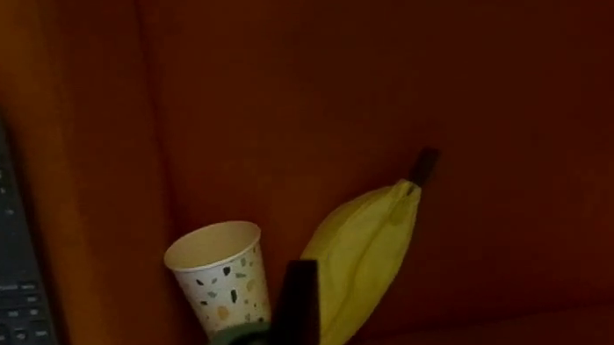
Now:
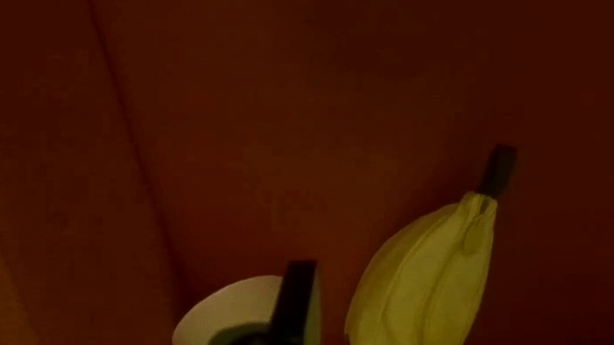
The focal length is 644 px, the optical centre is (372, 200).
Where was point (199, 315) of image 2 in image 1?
[186, 243]
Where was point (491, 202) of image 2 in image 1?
[416, 188]
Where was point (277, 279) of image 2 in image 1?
[248, 226]
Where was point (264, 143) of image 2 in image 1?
[253, 121]
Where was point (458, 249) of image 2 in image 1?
[387, 220]
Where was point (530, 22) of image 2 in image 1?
[467, 58]
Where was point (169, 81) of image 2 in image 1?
[187, 63]
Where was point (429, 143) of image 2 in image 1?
[379, 139]
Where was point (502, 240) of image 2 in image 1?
[426, 221]
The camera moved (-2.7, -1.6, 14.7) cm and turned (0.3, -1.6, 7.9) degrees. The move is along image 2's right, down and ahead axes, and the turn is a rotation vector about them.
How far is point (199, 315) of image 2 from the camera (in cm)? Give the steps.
Match in image 1: (186, 243)
Lens distortion: small
Corrected for the turn = (186, 243) rotated by (-0.3, 1.6, -7.9) degrees = (213, 270)
Shift in y = 270 - 315 = -45 px
Pixels from centre = 270 - 200 = 70 px
Depth = (focal length · move down - pixels from centre · move ahead) / shift = (644 · (-1.6) - 70 · 14.7) / (-45) = (-1030.4 - 1029) / (-45) = -2059.4 / (-45) = 45.8 cm
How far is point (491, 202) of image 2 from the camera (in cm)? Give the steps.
Match in image 1: (416, 188)
Lens distortion: small
Corrected for the turn = (416, 188) rotated by (-0.3, 1.6, -7.9) degrees = (432, 184)
Shift in x = 432 - 491 = -59 px
Pixels from centre = 432 - 372 = 60 px
Depth = (focal length · move right - pixels from centre · move ahead) / shift = (644 · (-2.7) - 60 · 14.7) / (-59) = (-1738.8 - 882) / (-59) = -2620.8 / (-59) = 44.4 cm
